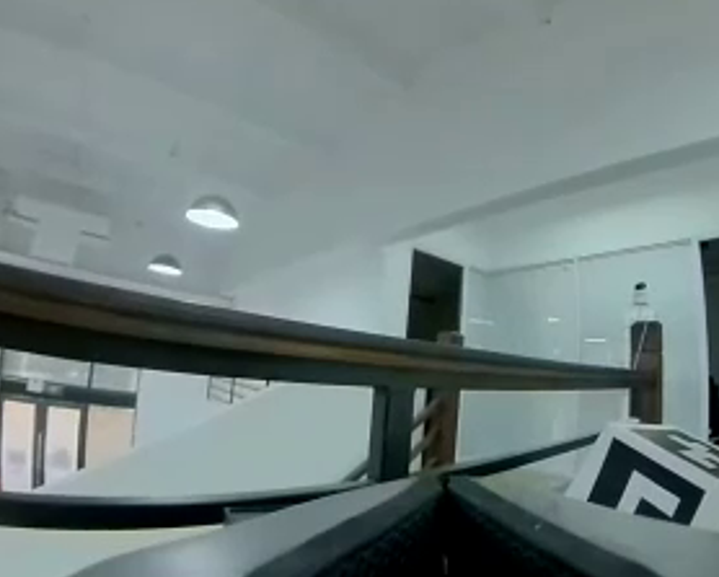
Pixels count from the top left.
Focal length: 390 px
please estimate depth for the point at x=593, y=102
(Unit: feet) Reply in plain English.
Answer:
The picture puts the point at x=593, y=102 at a depth of 7.0 ft.
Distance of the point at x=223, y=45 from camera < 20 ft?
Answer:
yes
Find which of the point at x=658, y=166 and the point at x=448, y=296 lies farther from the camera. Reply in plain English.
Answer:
Out of the point at x=658, y=166 and the point at x=448, y=296, the one further from the camera is the point at x=448, y=296.
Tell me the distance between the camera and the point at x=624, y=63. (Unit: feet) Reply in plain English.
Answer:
Measured from the camera, the point at x=624, y=63 is 6.5 ft away.
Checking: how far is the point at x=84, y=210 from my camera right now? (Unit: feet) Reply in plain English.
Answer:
The picture puts the point at x=84, y=210 at a depth of 19.9 ft.
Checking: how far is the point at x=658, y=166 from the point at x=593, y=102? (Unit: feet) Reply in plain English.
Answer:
The vector from the point at x=658, y=166 to the point at x=593, y=102 has a length of 2.0 ft.
